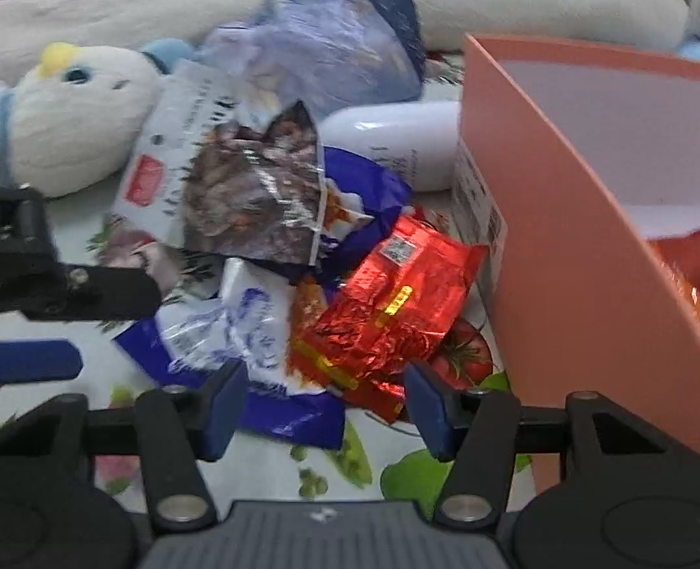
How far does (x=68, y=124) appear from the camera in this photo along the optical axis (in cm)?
26.5

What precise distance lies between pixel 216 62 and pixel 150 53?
0.207ft

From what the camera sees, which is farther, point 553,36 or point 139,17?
point 553,36

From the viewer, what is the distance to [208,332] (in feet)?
0.73

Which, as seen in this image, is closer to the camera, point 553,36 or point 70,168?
point 70,168

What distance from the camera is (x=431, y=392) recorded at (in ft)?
0.35

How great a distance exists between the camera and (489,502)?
0.06 meters

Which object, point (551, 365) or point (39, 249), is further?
point (551, 365)

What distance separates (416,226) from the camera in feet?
0.83

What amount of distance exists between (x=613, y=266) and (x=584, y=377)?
0.04 meters

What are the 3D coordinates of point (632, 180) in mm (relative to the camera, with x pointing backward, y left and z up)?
(-291, -198, 69)

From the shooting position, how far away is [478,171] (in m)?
0.24

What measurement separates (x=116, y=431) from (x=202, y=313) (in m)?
0.16

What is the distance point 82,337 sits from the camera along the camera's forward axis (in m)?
0.23

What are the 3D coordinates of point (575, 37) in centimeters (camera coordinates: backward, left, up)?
(-50.6, -28.9, 30.5)

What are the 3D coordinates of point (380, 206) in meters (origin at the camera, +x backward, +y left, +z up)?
(-0.254, -0.016, 0.041)

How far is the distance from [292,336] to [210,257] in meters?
0.09

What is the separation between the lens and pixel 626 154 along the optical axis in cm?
27.6

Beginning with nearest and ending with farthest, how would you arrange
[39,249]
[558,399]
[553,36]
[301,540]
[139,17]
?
[301,540]
[39,249]
[558,399]
[139,17]
[553,36]

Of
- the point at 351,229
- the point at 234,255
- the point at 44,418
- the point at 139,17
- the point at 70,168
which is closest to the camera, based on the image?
the point at 44,418

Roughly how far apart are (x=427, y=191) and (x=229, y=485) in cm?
21.2

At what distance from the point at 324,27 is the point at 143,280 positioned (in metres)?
0.25

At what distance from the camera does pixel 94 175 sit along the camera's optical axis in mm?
294
